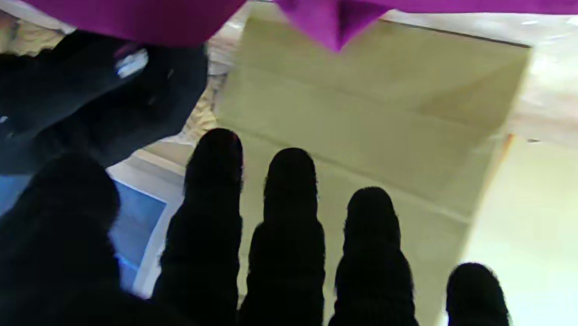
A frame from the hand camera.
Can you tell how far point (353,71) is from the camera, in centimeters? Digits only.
30.7
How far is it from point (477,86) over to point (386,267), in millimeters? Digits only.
198
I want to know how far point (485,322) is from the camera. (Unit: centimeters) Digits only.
12.0
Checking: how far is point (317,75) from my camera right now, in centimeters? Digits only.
31.8
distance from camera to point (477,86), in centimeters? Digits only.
27.4
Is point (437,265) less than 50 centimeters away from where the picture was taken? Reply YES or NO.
YES
